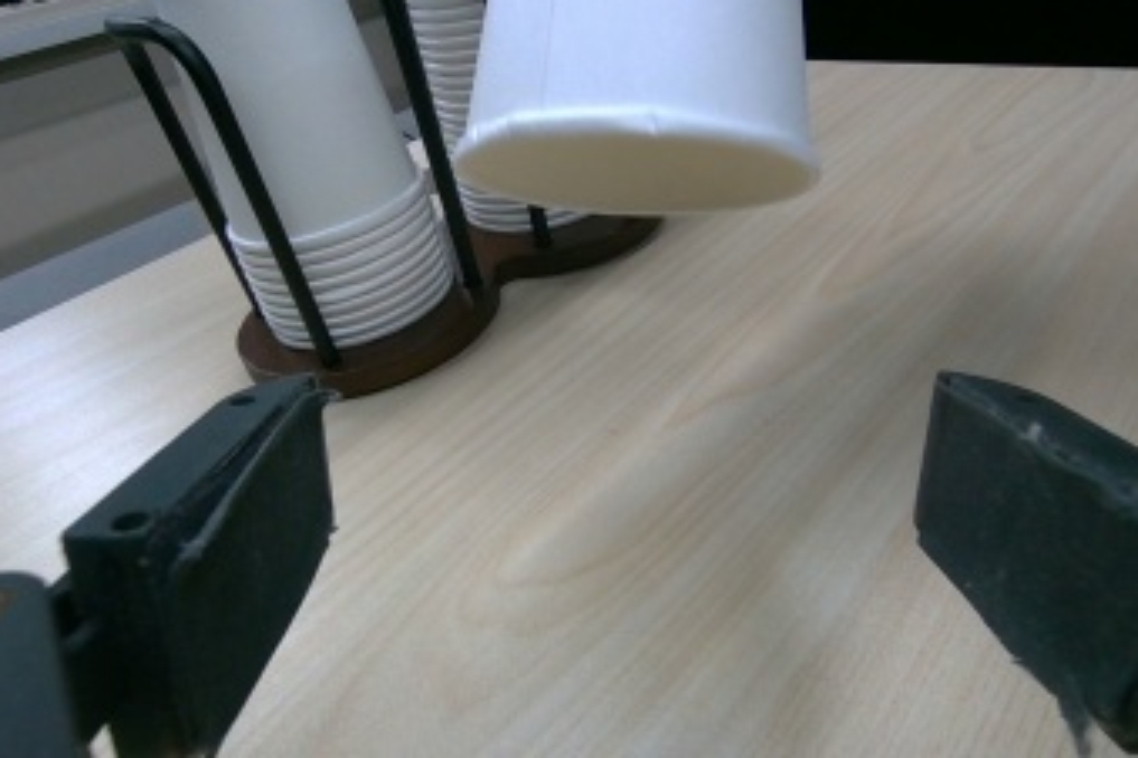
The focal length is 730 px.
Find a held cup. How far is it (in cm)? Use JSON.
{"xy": [636, 68], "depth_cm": 12.3}
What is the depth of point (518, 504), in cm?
20.4
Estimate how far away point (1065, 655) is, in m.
0.07
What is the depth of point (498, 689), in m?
0.16
